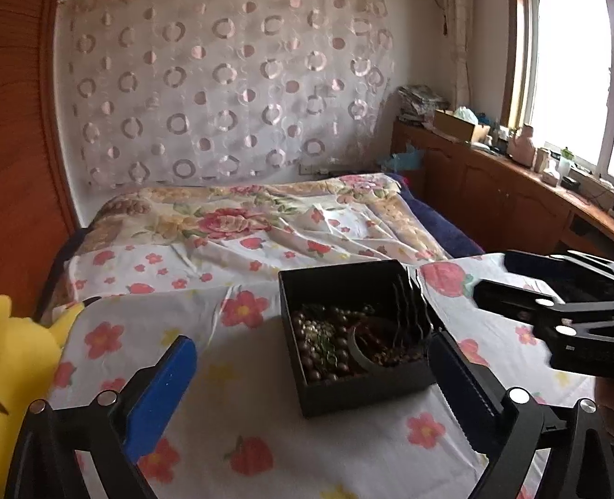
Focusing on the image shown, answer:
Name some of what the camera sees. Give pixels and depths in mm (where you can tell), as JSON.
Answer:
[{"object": "bed", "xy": [266, 222], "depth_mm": 1031}, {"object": "black hair comb", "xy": [408, 311], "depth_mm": 260}, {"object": "black open box", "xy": [306, 388], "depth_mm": 174}, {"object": "wooden cabinet", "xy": [499, 189], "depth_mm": 1256}, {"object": "dark bangle", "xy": [362, 349]}, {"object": "yellow plush toy", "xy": [0, 386]}]

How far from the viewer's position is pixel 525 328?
279mm

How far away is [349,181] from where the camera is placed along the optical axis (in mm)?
1343

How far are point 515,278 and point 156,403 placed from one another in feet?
1.560

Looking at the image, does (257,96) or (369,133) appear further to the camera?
(369,133)

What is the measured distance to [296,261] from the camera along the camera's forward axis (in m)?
0.823

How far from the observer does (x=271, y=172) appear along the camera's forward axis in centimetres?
202.9

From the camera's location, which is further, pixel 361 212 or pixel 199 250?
pixel 361 212

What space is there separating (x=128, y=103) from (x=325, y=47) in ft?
4.440

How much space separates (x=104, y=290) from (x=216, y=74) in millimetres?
1530

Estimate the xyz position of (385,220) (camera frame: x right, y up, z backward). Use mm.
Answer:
(300, 112, -1071)

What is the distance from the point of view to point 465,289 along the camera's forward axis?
0.343 meters

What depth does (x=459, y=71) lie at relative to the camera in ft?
5.104

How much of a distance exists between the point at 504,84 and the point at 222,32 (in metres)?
1.878

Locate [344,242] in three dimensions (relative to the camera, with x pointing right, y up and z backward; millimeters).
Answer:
(120, 24, -910)

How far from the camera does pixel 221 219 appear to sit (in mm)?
1043

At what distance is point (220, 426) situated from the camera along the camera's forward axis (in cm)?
19.3

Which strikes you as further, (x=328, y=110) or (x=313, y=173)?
(x=313, y=173)
